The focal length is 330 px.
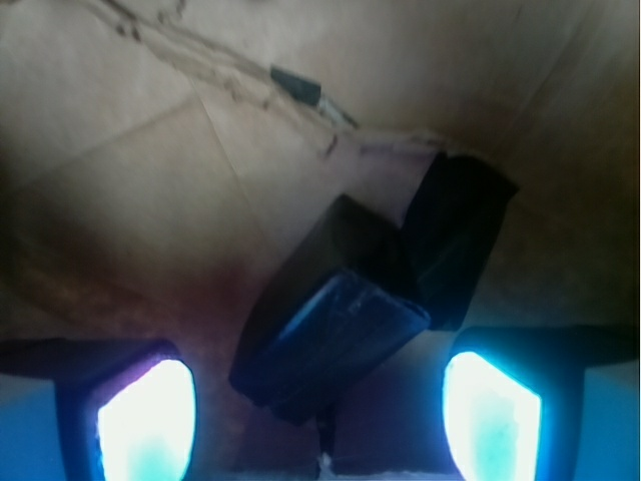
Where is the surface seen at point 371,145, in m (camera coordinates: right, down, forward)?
(0.017, -0.026, 0.087)

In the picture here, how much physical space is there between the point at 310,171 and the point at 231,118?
1.03 inches

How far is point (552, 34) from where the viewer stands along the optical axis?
0.073 metres

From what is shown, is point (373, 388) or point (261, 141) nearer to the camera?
point (261, 141)

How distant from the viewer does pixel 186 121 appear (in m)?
0.093

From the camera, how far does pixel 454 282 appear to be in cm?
9.8

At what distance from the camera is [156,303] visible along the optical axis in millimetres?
125

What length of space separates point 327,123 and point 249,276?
0.057 m

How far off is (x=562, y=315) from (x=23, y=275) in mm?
197

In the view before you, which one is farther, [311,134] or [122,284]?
[122,284]

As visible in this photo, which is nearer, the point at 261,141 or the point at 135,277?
the point at 261,141

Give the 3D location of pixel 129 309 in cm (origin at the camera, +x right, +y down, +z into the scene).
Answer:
(-6.7, 2.4, 12.4)

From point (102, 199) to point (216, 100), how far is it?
5.4cm

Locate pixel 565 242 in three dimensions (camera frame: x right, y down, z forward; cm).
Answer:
(7.9, -0.1, 9.5)

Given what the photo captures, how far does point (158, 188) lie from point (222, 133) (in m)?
0.029

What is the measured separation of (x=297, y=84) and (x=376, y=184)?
0.034 meters

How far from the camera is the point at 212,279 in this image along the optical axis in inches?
4.65

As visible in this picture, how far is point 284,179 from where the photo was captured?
0.096 m

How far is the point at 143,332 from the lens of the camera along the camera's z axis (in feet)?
0.411

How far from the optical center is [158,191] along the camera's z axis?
105 millimetres

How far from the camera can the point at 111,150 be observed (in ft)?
0.328
